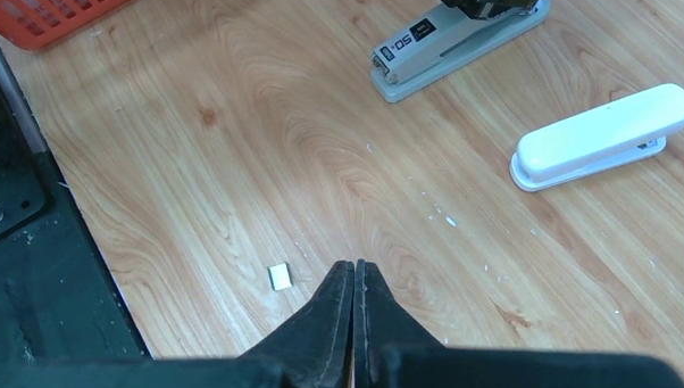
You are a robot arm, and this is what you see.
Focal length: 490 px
The scene depth at the spot at pixel (283, 355) is 7.7 cm.
Of the spot at pixel (291, 280) and the spot at pixel (118, 17), the more distant from the viewpoint is the spot at pixel (118, 17).
In camera coordinates, the spot at pixel (439, 279) has a depth of 31.2 cm.
The depth of the spot at pixel (306, 182) is 34.8 cm.
